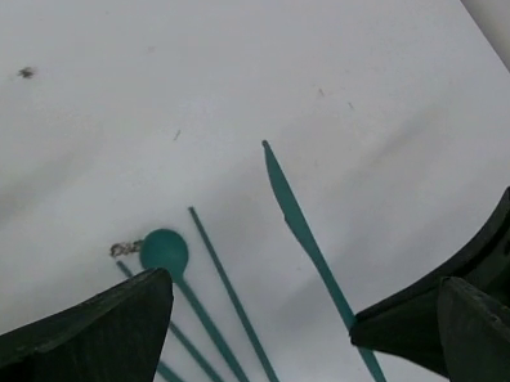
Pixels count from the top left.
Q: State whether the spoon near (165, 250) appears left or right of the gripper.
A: Left.
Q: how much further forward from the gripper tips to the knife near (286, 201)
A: Approximately 0.256 meters.
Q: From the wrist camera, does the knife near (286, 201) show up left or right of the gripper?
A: Left.
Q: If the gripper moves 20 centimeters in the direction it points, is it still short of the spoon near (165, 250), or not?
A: Nope.
